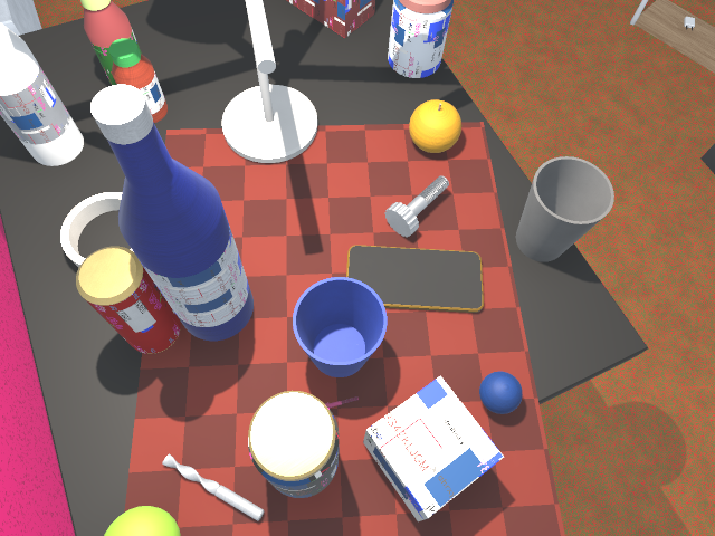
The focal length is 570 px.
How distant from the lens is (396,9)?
2.194ft

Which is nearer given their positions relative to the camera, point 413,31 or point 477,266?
point 477,266

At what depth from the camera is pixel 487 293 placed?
612 mm

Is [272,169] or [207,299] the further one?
[272,169]

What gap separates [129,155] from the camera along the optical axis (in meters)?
0.344

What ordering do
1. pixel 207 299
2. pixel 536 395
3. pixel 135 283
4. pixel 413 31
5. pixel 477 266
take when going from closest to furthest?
1. pixel 135 283
2. pixel 207 299
3. pixel 536 395
4. pixel 477 266
5. pixel 413 31

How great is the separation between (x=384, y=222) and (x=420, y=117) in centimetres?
12.7

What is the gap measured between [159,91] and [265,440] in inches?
17.96

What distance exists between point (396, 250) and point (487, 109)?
147.6cm

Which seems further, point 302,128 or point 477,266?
point 302,128

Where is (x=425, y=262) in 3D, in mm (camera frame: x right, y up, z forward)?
(73, 5, 616)

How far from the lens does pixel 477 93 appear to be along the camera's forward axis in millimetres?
1976

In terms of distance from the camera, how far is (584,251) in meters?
1.714

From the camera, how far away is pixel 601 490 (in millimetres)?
1416

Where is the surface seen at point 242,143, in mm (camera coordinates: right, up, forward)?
(-134, 146, 671)

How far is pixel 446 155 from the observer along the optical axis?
2.265 feet

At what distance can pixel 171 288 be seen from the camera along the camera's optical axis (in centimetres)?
46.4

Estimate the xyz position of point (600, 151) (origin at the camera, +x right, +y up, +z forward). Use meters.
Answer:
(0.798, 0.384, 1.883)

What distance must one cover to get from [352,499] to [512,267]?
29.4 centimetres

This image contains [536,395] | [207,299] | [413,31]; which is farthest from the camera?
[413,31]

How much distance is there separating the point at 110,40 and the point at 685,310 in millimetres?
1618

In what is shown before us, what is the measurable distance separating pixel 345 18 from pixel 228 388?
1.609ft

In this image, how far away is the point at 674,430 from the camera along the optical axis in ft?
4.881
